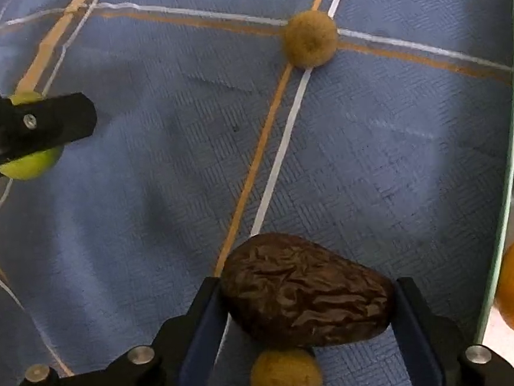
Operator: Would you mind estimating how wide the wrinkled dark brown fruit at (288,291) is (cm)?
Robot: Around 3.4 cm.
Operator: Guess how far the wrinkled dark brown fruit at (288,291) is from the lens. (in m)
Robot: Around 0.105 m.
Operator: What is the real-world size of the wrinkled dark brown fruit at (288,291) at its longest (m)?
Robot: Around 0.054 m.
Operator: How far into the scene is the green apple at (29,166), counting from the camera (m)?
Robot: Around 0.113 m.
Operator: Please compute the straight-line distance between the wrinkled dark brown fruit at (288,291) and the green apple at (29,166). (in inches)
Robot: Around 4.4 in.
